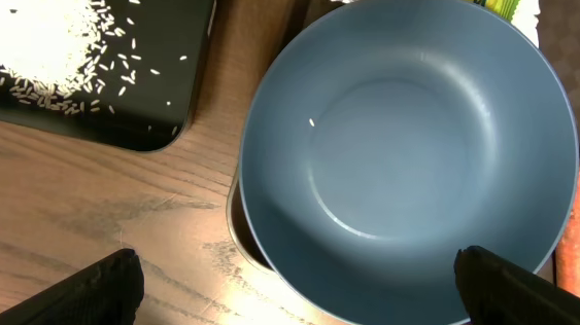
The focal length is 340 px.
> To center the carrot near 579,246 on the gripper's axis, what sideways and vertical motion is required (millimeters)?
right 197 millimeters, then down 91 millimeters
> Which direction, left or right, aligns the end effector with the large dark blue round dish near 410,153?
right
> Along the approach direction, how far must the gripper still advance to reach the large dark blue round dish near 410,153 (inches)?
approx. 5.7 inches
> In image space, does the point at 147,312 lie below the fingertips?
yes
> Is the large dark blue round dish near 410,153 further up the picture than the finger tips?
yes
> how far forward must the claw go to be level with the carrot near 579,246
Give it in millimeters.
approx. 107 millimeters
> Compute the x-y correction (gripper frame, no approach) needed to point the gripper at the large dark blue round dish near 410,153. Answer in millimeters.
right 82 millimeters, then down 38 millimeters
